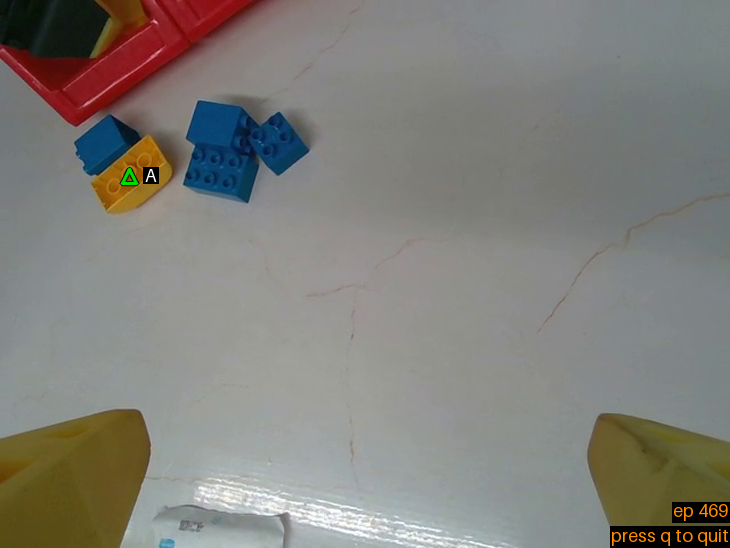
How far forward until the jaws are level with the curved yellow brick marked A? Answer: About 27.8 cm.
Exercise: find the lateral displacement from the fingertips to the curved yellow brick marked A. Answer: It comes to 18.8 cm to the left.
